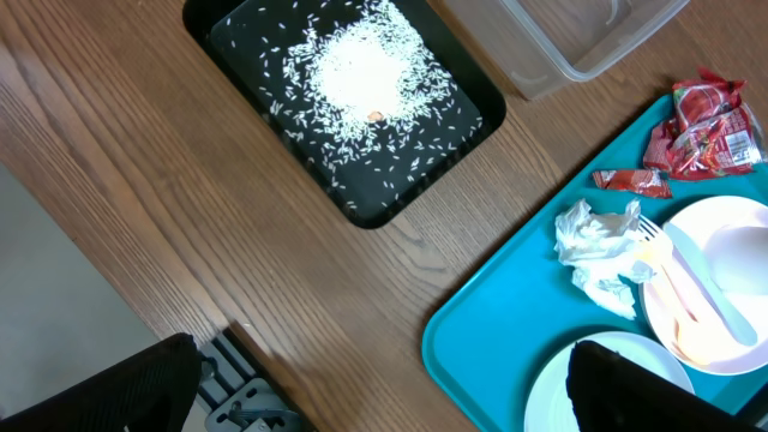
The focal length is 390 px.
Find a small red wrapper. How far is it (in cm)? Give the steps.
Location: (641, 181)
Opposite edges: (593, 173), (669, 186)
Size in the image = √((669 - 593)² + (186 - 173)²) = 77 px
Physical size ≈ 8.0 cm
Depth = focal length · physical size / size in the image = 390 · 8.0 / 77 = 40.5 cm
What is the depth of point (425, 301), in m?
0.400
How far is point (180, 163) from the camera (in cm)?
38.1
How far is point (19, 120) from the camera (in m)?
0.369
